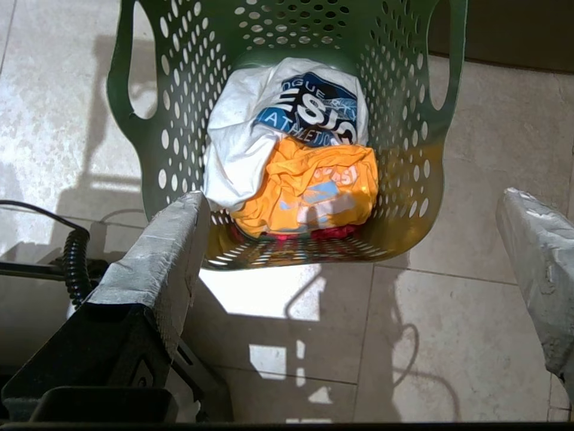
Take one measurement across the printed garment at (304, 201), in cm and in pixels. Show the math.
Physical size ≈ 12.0 cm
Opposite edges: (301, 144), (306, 232)
Apparent size = √((306 − 301)² + (232 − 144)²) = 88 px
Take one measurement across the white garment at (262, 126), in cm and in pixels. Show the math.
Physical size ≈ 23.4 cm
Opposite edges: (203, 156), (357, 79)
Apparent size = √((357 − 203)² + (156 − 79)²) = 172 px
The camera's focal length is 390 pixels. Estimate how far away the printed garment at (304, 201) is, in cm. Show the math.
Distance = focal length × physical size / apparent size = 390 × 12.0 / 88 = 53.2 cm
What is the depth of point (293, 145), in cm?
49.9
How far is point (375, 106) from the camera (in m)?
0.578
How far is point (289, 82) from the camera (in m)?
0.513
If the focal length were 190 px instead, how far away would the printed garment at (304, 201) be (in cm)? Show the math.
Distance = focal length × physical size / apparent size = 190 × 12.0 / 88 = 25.9 cm
